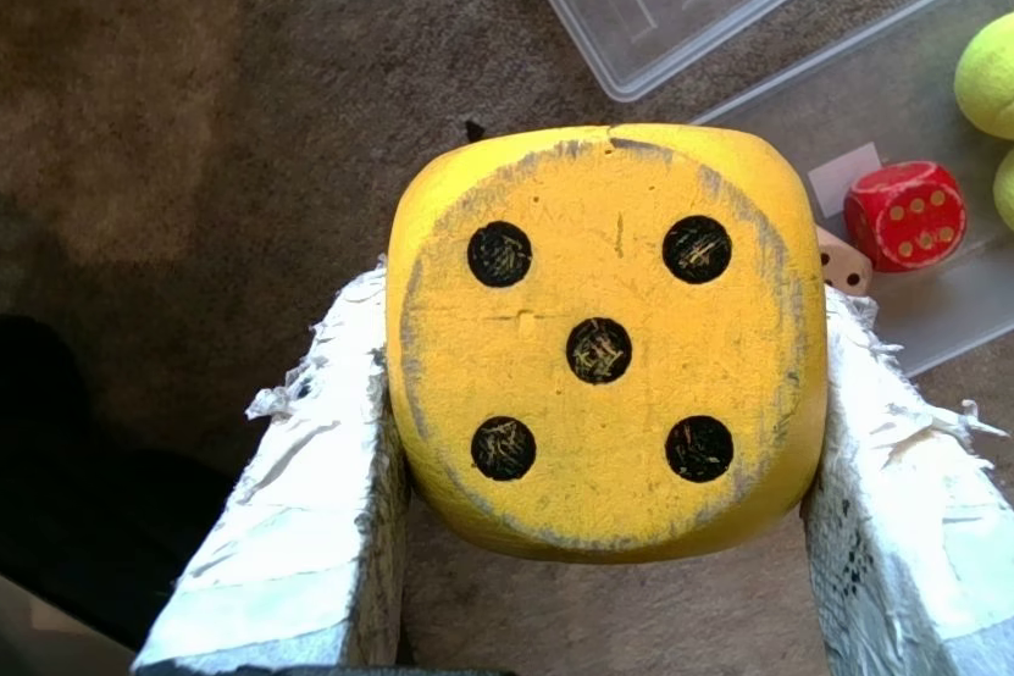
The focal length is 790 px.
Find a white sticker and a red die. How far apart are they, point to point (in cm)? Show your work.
White sticker: pixel (832, 179), depth ≈ 46.0 cm
Red die: pixel (902, 200), depth ≈ 41.5 cm
Difference across the image ≈ 2.8 cm
Depth difference = 46.0 − 41.5 = 4.5 cm
Total distance = √(difference across the image² + depth difference²) = √(2.8² + 4.5²) = 5.3 cm
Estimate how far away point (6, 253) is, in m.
0.490
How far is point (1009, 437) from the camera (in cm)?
52.1
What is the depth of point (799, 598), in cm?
56.1
